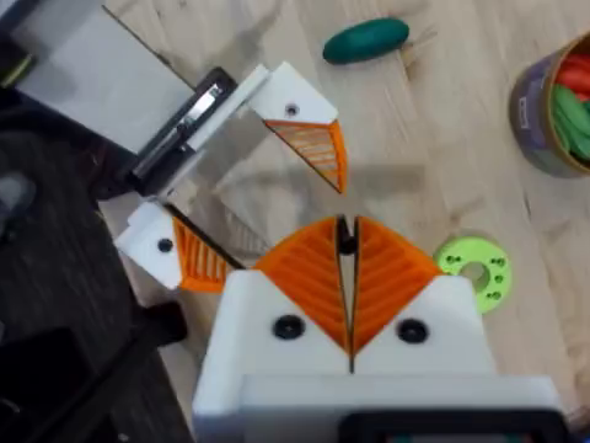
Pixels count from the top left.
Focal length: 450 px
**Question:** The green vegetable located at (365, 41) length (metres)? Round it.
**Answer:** around 0.09m

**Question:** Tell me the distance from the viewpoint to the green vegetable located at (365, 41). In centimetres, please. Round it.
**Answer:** Maybe 45cm.

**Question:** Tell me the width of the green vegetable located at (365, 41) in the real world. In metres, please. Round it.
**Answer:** That'd be about 0.03m.

